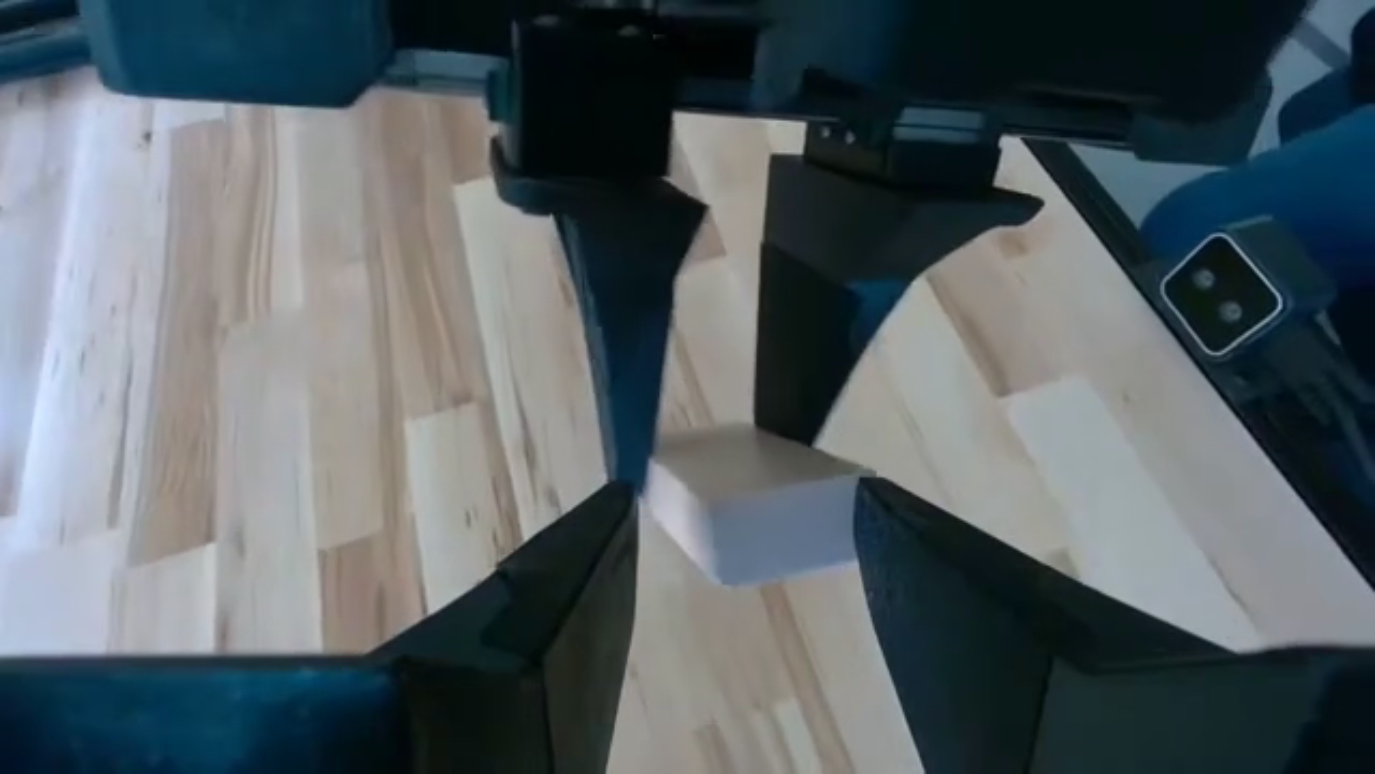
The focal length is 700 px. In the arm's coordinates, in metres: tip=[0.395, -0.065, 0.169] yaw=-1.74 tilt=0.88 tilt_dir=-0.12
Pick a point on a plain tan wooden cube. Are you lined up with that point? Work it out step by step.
Plain tan wooden cube: pixel (746, 491)
Going straight down, the gripper lands at: (756, 525)
Offset right in the image ~ -0.001 m
Offset up in the image ~ 0.006 m
Image right, in the arm's axes = (cos(yaw), sin(yaw)) = (cos(-1.74), sin(-1.74)) = (-0.168, -0.986)
Image up, in the arm's axes = (-sin(yaw), cos(yaw)) = (0.986, -0.168)
Move = offset right * image right + offset up * image up = -0.001 * (-0.168, -0.986) + 0.006 * (0.986, -0.168) = (0.006, 0.000) m
New position = tip + move = (0.395, -0.065) + (0.006, 0.000) = (0.401, -0.065) m
Length of the move = sqrt(0.006**2 + 0.000**2) = 0.006 m
Lined up (within 0.02 m)? 0.006 < 0.02, so yes
